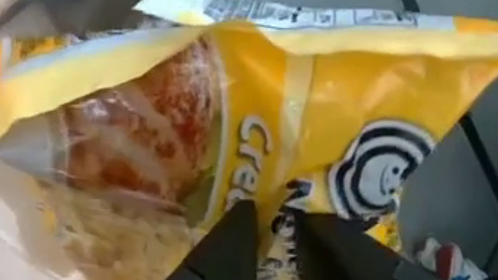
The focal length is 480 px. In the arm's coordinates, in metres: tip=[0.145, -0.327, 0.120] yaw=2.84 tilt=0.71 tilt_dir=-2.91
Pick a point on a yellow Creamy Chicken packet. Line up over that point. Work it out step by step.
Yellow Creamy Chicken packet: at (261, 133)
Spot straight below the gripper: (87, 181)
Error right in the image ≈ -0.013 m (measured in the arm's xy plane; from this camera angle, the point appears right of the landing spot)
Error up in the image ≈ 0.021 m
Image right, in the arm's axes = (cos(yaw), sin(yaw)) = (cos(2.84), sin(2.84)) = (-0.955, 0.297)
Image up, in the arm's axes = (-sin(yaw), cos(yaw)) = (-0.297, -0.955)
Move = error right · image right + error up · image up = -0.013 · (-0.955, 0.297) + 0.021 · (-0.297, -0.955) = (0.006, -0.024) m
Goal = tip + move = (0.145, -0.327) + (0.006, -0.024) = (0.151, -0.351) m
Distance to move = √(0.006² + (-0.024)²) = 0.025 m
Lined up already (within 0.02 m)? 0.025 ≥ 0.02, so no
